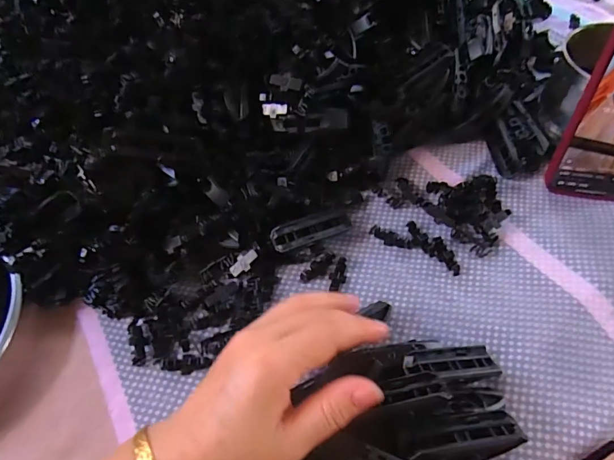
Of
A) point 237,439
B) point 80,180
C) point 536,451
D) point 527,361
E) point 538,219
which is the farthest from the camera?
point 538,219

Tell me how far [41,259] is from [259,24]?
0.26 metres

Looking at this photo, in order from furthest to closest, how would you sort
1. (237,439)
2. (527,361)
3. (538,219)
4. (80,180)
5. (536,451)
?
(538,219) → (80,180) → (527,361) → (536,451) → (237,439)

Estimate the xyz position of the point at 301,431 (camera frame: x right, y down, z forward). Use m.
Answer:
(-0.003, 0.101, 0.202)

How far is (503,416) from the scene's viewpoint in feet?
0.80

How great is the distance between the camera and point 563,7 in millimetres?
510

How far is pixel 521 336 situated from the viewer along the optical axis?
0.954 feet

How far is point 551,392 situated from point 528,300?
0.216 ft

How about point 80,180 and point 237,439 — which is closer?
point 237,439

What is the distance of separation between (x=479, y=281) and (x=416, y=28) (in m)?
0.24

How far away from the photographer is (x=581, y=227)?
13.31 inches

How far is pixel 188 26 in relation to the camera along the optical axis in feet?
1.07

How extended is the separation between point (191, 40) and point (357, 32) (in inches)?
6.11

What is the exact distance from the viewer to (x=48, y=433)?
0.28 metres

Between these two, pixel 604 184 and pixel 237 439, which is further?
pixel 604 184

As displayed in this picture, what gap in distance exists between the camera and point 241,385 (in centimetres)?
20.2

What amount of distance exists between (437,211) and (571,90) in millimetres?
146

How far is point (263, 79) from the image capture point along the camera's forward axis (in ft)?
1.10

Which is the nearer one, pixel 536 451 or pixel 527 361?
pixel 536 451

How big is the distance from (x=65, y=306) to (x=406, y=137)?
1.072 ft

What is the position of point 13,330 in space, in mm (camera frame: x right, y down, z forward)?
(-222, 76, 307)

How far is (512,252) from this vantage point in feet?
1.09

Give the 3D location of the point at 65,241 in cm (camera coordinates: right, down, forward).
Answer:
(-19.5, 0.9, 32.9)
